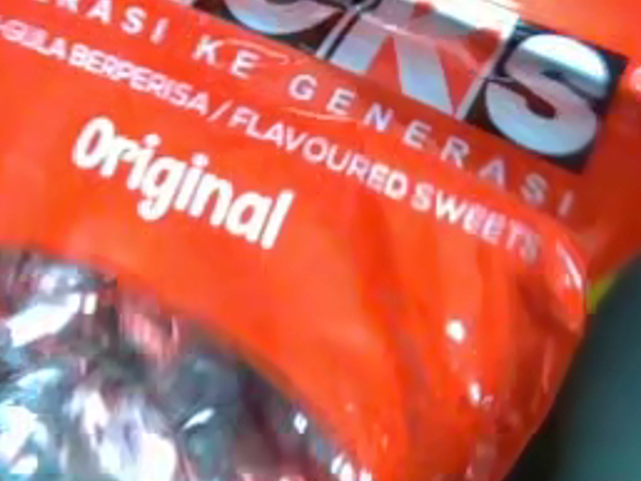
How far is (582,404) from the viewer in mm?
152

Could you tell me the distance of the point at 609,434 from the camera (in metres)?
0.15

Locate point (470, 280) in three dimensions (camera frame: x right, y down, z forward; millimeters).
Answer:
(18, 5, 98)

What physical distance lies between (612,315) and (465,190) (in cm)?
6.5

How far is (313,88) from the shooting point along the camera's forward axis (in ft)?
0.34

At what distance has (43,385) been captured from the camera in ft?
0.39

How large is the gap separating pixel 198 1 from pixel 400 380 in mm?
56

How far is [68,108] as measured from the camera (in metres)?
0.11

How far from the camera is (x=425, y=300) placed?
0.10 meters

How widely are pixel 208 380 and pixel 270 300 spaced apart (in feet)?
0.05

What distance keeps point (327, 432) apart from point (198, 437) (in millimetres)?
19

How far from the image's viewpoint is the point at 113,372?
0.11 metres

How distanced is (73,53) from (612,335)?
0.342 feet

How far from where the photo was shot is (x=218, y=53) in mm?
108

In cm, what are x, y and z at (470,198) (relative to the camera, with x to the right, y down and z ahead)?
(1.8, -0.5, 9.9)

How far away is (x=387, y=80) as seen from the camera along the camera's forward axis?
0.339ft

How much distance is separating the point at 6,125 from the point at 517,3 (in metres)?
0.07

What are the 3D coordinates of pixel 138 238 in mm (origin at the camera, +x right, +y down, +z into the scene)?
(-24, 0, 108)
